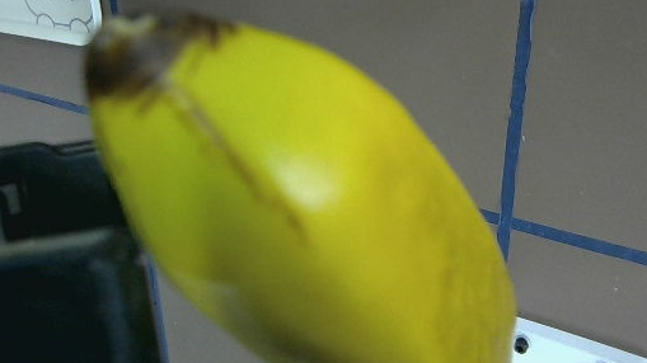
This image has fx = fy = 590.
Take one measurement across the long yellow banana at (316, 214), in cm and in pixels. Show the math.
Actual size ≈ 5.3 cm
Endpoints: (176, 285), (439, 154)
Size in the image = √((439 − 176)² + (285 − 154)²) = 294 px
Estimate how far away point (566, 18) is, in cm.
36.8
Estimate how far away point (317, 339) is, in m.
0.097
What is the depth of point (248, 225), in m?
0.088
